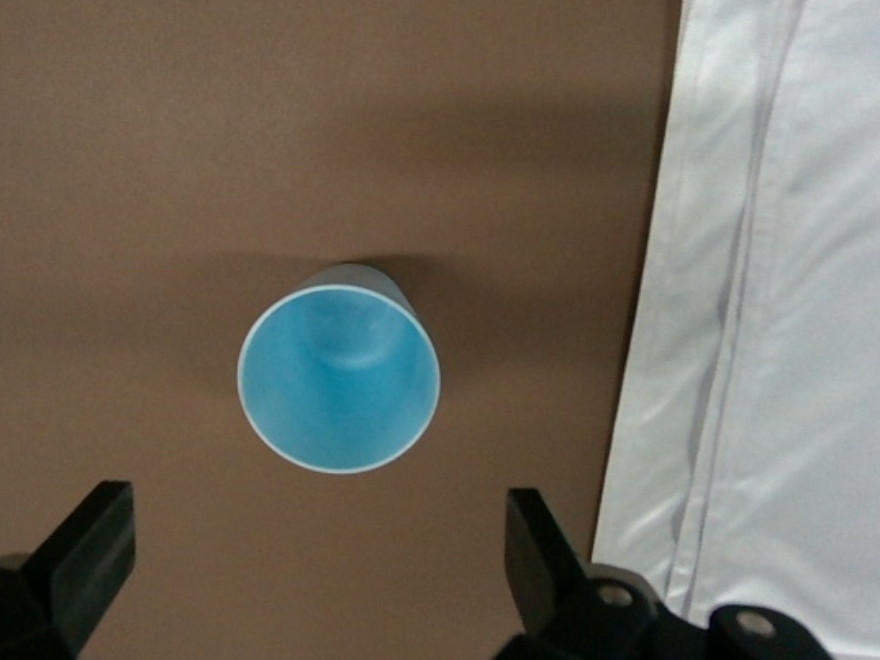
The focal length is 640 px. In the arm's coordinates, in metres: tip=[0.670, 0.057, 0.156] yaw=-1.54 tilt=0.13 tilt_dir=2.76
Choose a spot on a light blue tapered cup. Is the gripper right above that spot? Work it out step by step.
Light blue tapered cup: at (340, 367)
Going straight down, the gripper lands at: (356, 336)
Gap right in the image ≈ -0.009 m
Gap up in the image ≈ -0.017 m
Image right, in the arm's axes = (cos(yaw), sin(yaw)) = (cos(-1.54), sin(-1.54)) = (0.031, -1.000)
Image up, in the arm's axes = (-sin(yaw), cos(yaw)) = (1.000, 0.031)
Move = gap right × image right + gap up × image up = -0.009 × (0.031, -1.000) + (-0.017) × (1.000, 0.031) = (-0.017, 0.008) m
Goal = tip + move = (0.670, 0.057) + (-0.017, 0.008) = (0.653, 0.065) m
Length of the move = √((-0.017)² + 0.008²) = 0.019 m
Lined up (within 0.02 m)? 0.019 < 0.02, so yes
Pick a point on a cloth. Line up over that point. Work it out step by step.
Cloth: at (743, 490)
Going straight down, the gripper lands at: (356, 336)
Gap right in the image ≈ 0.199 m
Gap up in the image ≈ -0.085 m
Image right, in the arm's axes = (cos(yaw), sin(yaw)) = (cos(-1.54), sin(-1.54)) = (0.031, -1.000)
Image up, in the arm's axes = (-sin(yaw), cos(yaw)) = (1.000, 0.031)
Move = gap right × image right + gap up × image up = 0.199 × (0.031, -1.000) + (-0.085) × (1.000, 0.031) = (-0.079, -0.202) m
Goal = tip + move = (0.670, 0.057) + (-0.079, -0.202) = (0.591, -0.145) m
Length of the move = √((-0.079)² + (-0.202)²) = 0.217 m
Already lined up (within 0.02 m)? 0.217 ≥ 0.02, so no
